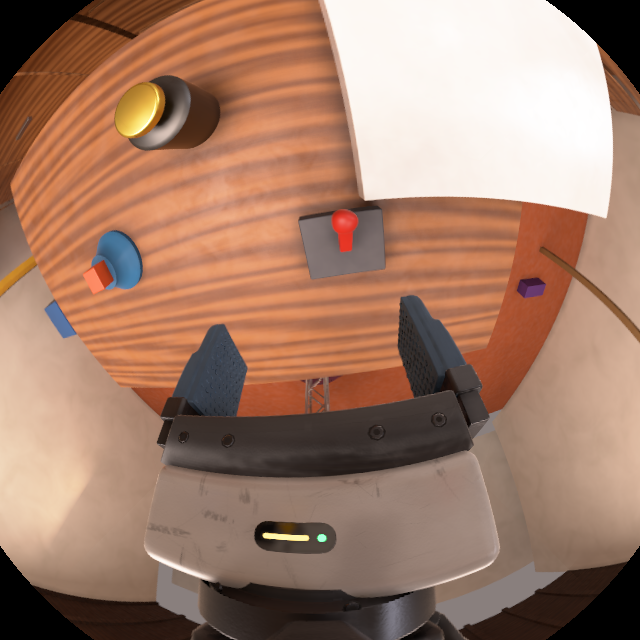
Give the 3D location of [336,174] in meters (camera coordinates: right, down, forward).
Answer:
(0.021, -0.189, 0.266)

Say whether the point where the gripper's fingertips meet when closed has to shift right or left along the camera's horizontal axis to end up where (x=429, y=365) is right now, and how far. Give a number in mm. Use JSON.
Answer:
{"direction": "right", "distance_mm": 44}

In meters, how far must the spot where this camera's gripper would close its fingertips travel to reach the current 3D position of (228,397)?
0.058

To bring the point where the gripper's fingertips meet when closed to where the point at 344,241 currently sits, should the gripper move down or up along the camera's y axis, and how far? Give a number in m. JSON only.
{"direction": "up", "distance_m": 0.102}

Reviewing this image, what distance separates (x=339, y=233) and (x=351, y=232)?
1.7cm

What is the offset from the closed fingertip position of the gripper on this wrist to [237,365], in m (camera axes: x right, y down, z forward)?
(-0.046, 0.018, 0.001)

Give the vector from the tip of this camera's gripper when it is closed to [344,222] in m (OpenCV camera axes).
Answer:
(0.028, -0.107, 0.091)

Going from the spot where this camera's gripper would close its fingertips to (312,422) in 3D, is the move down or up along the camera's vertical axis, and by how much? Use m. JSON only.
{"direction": "down", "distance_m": 0.020}

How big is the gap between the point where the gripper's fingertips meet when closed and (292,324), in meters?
0.291

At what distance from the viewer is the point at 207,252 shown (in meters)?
0.328

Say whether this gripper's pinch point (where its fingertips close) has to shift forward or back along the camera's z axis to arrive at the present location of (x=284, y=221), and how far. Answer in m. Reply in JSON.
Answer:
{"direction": "forward", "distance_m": 0.175}

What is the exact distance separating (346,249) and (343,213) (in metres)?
0.075

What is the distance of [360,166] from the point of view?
8.97 inches

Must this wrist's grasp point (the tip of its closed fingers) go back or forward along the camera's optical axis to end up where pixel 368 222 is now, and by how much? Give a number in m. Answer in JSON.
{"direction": "forward", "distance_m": 0.153}

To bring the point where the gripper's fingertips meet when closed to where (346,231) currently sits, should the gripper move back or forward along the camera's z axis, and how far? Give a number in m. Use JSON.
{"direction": "forward", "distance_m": 0.101}

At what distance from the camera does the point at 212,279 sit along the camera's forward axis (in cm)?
35.8

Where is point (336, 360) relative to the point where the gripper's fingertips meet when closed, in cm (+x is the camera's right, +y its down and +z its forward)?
(3.7, 7.4, 34.8)

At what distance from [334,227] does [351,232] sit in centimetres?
2.5

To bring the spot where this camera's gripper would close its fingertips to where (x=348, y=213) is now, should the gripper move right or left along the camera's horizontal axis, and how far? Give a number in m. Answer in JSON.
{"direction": "right", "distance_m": 0.032}

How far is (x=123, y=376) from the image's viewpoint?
0.536m
